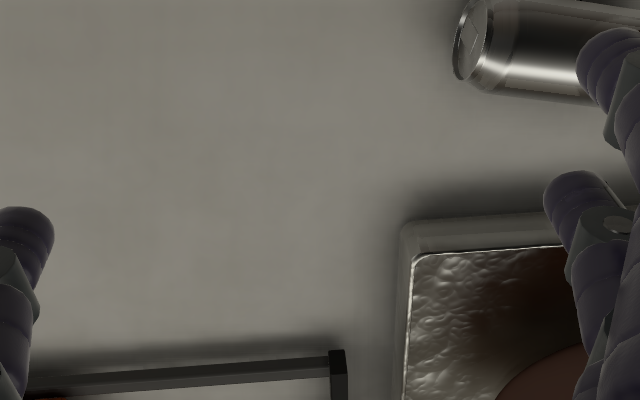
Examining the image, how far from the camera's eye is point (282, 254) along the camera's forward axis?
430mm

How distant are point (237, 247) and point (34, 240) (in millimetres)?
274

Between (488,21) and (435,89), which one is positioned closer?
(488,21)

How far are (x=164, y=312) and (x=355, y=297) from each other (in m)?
0.170

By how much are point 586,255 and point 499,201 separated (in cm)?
29.0

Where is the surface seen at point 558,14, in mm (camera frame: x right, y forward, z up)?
(132, 287, 103)

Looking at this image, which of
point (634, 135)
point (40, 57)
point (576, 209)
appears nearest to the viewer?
point (634, 135)

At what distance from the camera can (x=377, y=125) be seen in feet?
1.214

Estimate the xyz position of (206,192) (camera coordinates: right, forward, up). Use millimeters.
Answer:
(-86, 392, 6)

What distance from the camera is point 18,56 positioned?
1.079 ft

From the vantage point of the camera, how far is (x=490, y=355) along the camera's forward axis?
508mm

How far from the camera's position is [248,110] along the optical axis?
35.8cm

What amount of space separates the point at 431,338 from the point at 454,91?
244 mm

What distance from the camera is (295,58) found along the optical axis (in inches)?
13.39

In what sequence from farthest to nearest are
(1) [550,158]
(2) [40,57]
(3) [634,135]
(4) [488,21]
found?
(1) [550,158] > (2) [40,57] > (4) [488,21] > (3) [634,135]

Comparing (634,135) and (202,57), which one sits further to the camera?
(202,57)

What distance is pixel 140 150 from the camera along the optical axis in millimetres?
370

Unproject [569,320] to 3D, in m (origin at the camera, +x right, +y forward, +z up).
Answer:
(0.235, 0.487, -0.113)

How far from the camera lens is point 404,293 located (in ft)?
1.359

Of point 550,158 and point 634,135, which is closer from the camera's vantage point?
point 634,135

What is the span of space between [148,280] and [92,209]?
7.9cm

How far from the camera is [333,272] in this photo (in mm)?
444

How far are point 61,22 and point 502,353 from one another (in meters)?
0.466
